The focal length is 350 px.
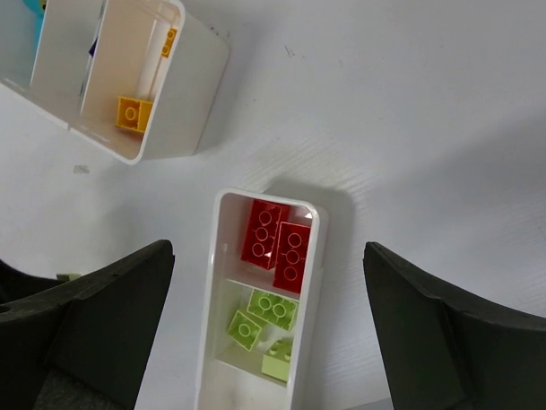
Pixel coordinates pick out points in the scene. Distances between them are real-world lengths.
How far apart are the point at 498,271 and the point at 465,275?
0.97 inches

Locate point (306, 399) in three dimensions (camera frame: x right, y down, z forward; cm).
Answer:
(3.4, 20.0, 36.0)

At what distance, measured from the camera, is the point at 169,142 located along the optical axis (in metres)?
0.339

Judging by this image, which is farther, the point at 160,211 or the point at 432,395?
the point at 160,211

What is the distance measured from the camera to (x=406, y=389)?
0.097 meters

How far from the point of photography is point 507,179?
10.64 inches

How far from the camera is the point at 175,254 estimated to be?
417 mm

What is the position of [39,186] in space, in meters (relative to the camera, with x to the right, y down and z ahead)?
(-0.338, -0.027, 0.513)

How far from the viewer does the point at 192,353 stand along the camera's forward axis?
419 millimetres

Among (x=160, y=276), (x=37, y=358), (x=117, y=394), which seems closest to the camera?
(x=37, y=358)

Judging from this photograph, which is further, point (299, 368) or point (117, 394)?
point (299, 368)

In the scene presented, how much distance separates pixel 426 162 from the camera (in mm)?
294

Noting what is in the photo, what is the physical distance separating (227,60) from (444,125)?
0.222 meters

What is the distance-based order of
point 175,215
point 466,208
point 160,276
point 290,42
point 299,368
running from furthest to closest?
point 175,215 → point 290,42 → point 299,368 → point 466,208 → point 160,276

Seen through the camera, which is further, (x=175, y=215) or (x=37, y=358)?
(x=175, y=215)

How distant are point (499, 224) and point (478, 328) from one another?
258 millimetres

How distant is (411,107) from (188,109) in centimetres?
20.6

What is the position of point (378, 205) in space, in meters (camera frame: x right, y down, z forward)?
(0.095, 0.000, 0.314)

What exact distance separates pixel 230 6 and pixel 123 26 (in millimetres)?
114

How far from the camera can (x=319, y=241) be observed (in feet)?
0.971

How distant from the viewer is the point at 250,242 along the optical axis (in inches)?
13.59

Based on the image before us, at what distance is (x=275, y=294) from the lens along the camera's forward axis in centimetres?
32.0

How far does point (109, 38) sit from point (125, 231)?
0.735 feet
